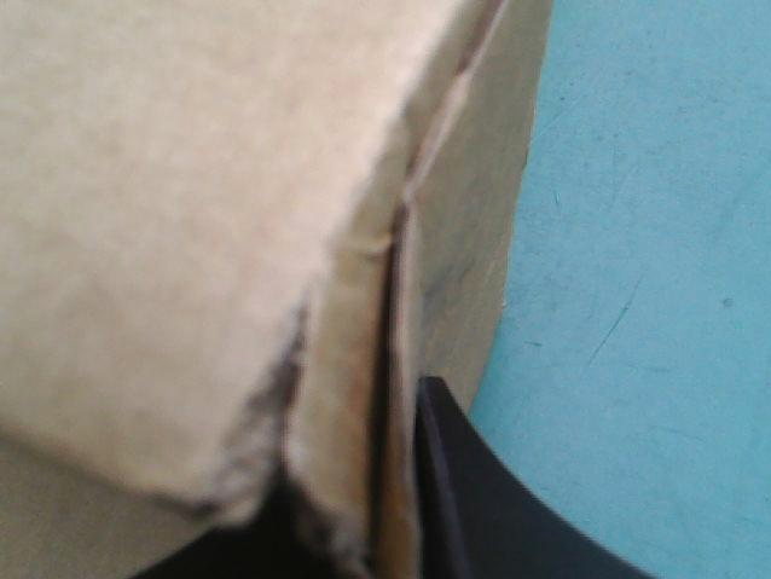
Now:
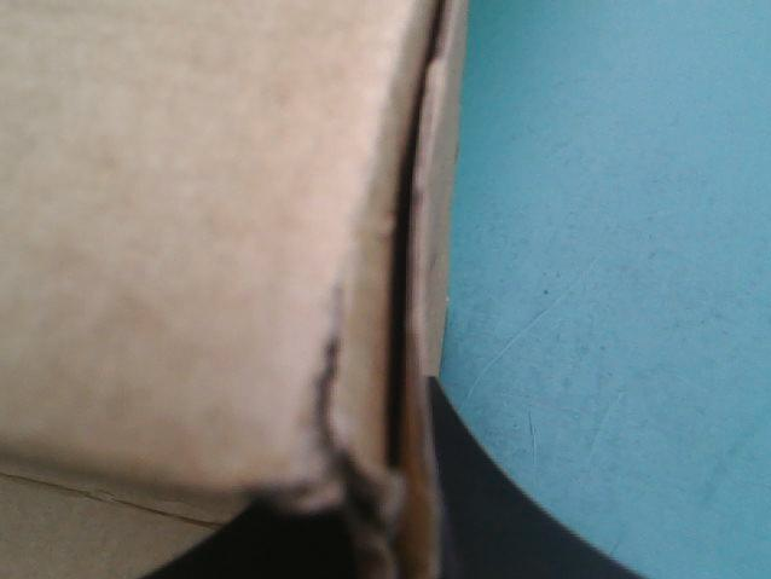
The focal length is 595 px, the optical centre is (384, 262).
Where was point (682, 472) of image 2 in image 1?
[701, 213]
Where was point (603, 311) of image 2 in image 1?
[621, 98]
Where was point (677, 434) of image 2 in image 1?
[695, 185]
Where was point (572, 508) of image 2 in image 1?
[604, 250]
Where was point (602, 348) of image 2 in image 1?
[622, 127]
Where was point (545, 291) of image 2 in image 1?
[567, 88]
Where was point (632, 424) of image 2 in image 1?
[654, 182]
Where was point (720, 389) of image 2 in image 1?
[731, 147]
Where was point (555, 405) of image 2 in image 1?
[582, 175]
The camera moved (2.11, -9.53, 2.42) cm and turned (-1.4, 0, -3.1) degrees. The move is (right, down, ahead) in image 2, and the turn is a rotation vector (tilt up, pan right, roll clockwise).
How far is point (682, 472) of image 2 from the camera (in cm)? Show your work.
Same point in image 1: (701, 213)
Lens distortion: small
Without the rotation = (701, 213) rotated by (1.4, 0, 3.1) degrees = (704, 216)
Shift in y = 216 − 472 = -256 px
Pixels from centre = 216 − 262 = -46 px
Depth = (focal length × move down − pixels from centre × move ahead) / shift = (595 × (-9.53) − (-46) × 2.42) / (-256) = (-5670.35 − (-111.32)) / (-256) = -5559.03 / (-256) = 21.7 cm
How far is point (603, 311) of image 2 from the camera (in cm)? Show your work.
Same point in image 1: (621, 98)
Lens distortion: small
Without the rotation = (621, 98) rotated by (1.4, 0, 3.1) degrees = (632, 95)
Shift in y = 95 − 311 = -216 px
Pixels from centre = 95 − 262 = -167 px
Depth = (focal length × move down − pixels from centre × move ahead) / shift = (595 × (-9.53) − (-167) × 2.42) / (-216) = (-5670.35 − (-404.14)) / (-216) = -5266.21 / (-216) = 24.4 cm
